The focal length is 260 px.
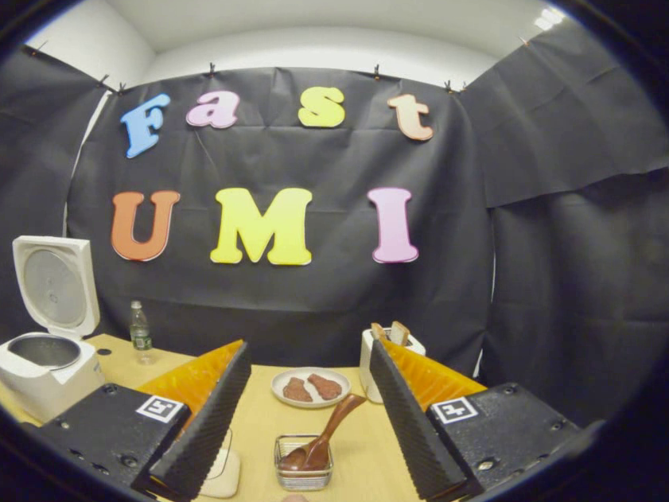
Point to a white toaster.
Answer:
[364,363]

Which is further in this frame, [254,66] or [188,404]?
[254,66]

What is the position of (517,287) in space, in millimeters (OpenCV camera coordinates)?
(689, 158, 767)

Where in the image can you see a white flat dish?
(221, 474)

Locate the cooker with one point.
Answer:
(42, 367)

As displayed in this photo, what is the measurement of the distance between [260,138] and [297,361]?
3.211 feet

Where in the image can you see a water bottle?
(141, 333)

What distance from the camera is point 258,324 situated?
0.82 meters

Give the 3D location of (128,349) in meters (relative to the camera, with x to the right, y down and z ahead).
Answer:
(-0.695, 0.399, 0.598)

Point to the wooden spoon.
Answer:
[324,438]

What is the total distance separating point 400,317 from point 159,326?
2.962 feet

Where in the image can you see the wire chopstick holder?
(303, 466)

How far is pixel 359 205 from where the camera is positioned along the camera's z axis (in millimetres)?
920

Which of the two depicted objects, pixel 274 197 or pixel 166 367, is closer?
pixel 166 367

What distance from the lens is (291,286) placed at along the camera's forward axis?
33.76 inches

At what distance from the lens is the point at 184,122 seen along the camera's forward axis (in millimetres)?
846

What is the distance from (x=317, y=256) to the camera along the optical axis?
88.5cm

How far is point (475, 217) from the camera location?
94.1 centimetres

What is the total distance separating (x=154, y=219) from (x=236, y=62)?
41.35 inches

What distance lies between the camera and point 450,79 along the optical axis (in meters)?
1.11

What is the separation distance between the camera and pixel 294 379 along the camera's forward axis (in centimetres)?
62.0

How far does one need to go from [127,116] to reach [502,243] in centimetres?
185.7
